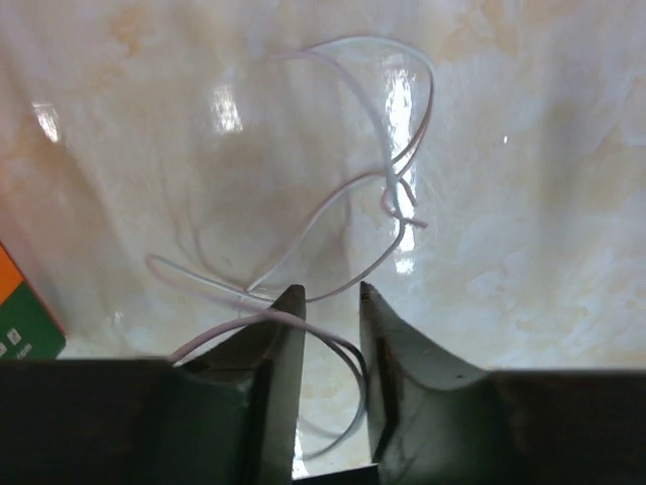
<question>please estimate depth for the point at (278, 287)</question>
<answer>about 16 cm</answer>
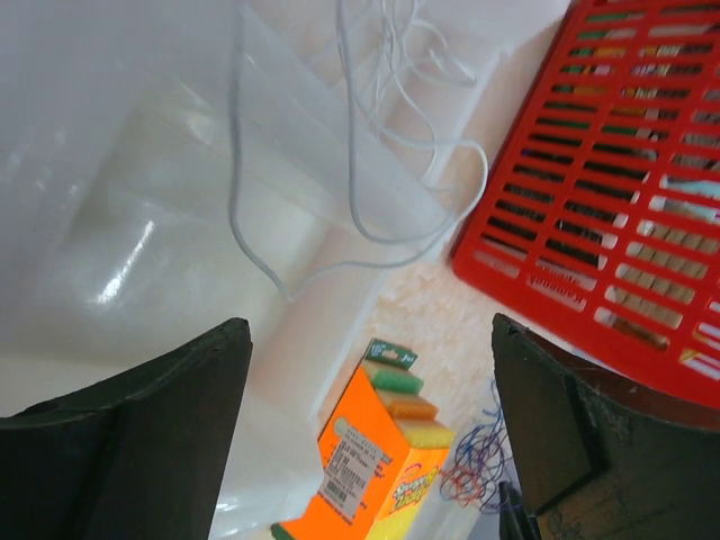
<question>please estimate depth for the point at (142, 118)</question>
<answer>about 15 cm</answer>
